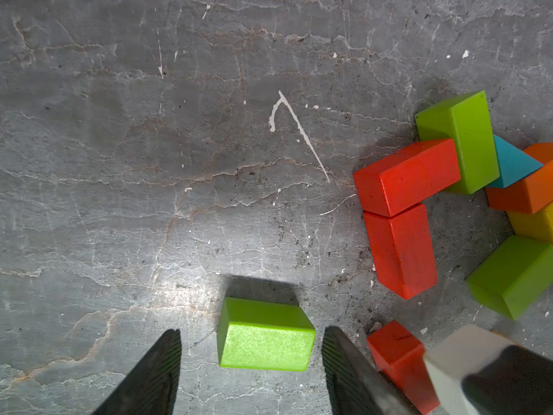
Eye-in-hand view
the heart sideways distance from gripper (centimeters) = right: 10
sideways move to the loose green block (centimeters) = right: 1
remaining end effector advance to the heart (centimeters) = 9
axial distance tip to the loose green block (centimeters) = 4
